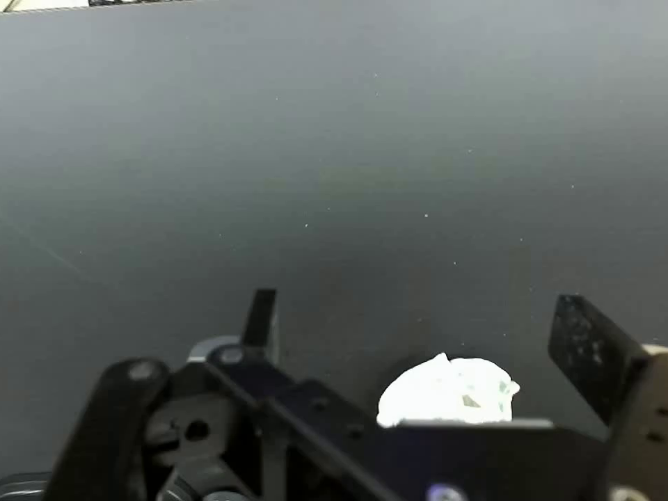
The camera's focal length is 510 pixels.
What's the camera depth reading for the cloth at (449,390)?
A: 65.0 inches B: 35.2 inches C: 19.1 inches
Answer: C: 19.1 inches
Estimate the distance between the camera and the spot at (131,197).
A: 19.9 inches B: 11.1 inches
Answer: A: 19.9 inches
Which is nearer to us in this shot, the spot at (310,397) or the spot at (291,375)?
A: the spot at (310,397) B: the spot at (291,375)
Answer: A: the spot at (310,397)
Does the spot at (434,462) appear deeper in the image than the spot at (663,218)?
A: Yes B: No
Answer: B: No
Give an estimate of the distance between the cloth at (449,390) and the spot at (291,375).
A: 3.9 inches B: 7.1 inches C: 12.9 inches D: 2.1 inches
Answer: B: 7.1 inches
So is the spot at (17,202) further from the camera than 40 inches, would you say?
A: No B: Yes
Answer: A: No
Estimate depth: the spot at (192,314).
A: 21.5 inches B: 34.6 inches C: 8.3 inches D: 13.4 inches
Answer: A: 21.5 inches
